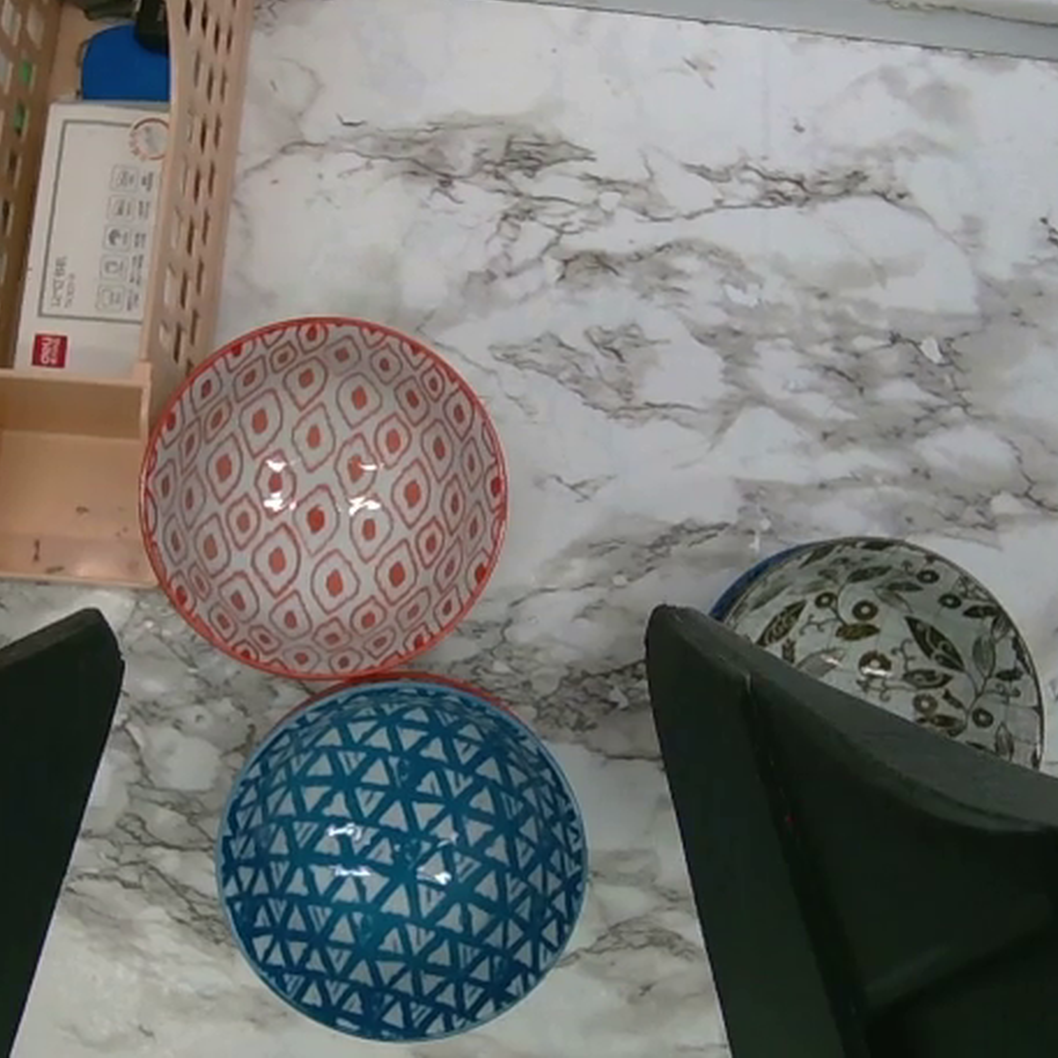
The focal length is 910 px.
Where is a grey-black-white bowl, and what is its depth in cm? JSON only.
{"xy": [901, 644], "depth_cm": 33.9}
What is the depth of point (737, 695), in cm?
10.9
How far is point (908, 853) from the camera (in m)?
0.071
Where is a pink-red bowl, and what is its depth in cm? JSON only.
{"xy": [327, 496], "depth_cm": 33.3}
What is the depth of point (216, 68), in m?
0.346
